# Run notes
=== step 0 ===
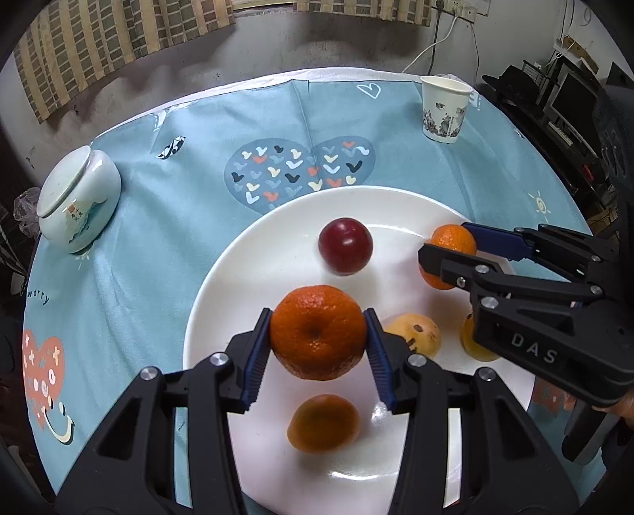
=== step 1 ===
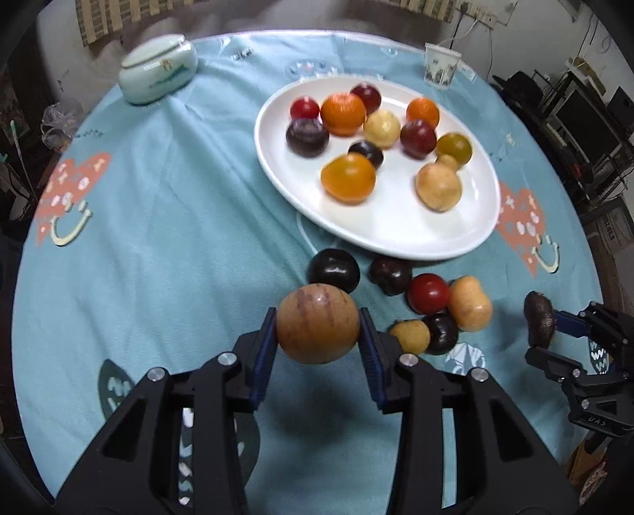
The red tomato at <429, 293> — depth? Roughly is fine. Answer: Measured from the camera, the red tomato at <429, 293> is 16 centimetres away.
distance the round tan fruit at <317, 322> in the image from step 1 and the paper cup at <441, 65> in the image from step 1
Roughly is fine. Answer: The 3D distance between the round tan fruit at <317, 322> in the image from step 1 and the paper cup at <441, 65> in the image from step 1 comes to 47 centimetres.
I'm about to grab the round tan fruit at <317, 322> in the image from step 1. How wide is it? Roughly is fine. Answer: The round tan fruit at <317, 322> in the image from step 1 measures 4 centimetres across.
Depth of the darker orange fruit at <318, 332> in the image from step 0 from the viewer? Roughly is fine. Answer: The distance between the lens and the darker orange fruit at <318, 332> in the image from step 0 is 9 centimetres.
